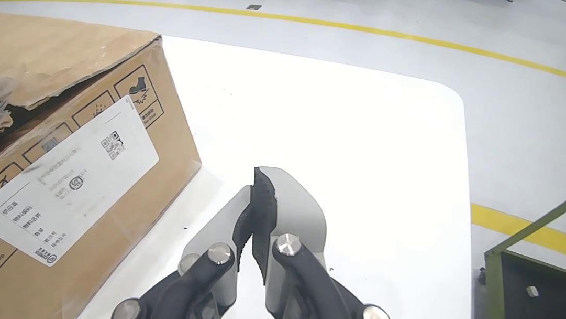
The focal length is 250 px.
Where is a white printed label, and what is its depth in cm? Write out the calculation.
Pixel: (68, 172)
Edges: (7, 242), (144, 127)
Apparent size = √((144 − 7)² + (242 − 127)²) = 179 px
Actual size ≈ 12.8 cm
Depth = focal length × actual size / apparent size = 250 × 12.8 / 179 = 17.9 cm
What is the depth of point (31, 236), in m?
0.169
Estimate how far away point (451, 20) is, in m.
2.015
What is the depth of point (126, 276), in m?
0.253
